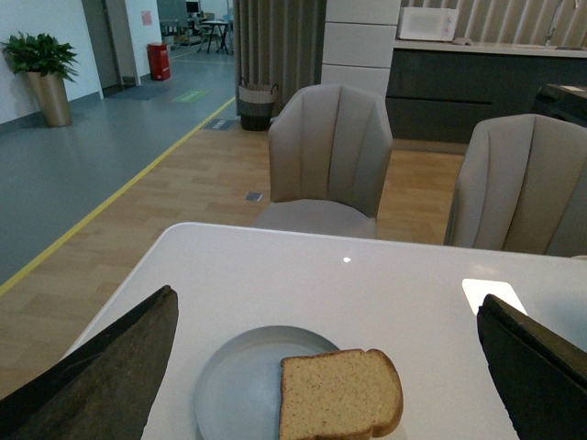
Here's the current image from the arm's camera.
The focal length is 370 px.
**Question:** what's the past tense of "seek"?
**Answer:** sought

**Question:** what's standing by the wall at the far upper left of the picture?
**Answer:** It's a leafy green plant in a tall tan pot.

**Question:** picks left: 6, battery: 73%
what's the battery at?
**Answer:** The battery is at 73%.

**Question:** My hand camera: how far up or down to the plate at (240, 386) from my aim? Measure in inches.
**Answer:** 13.1in down

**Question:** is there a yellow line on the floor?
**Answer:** Yes, there is.

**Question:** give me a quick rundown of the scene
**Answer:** A white table in an office-like space has a slice of bread and a plate on it, with two dark gripper fingers in the foreground. Upholstered chairs sit on the far side of the table. Behind them are a wood-look floor, a grey walkway and a kitchen-style counter.

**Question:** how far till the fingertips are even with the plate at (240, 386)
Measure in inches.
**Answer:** 8.5in

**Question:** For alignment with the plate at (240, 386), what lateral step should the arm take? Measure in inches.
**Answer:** 2.9in left

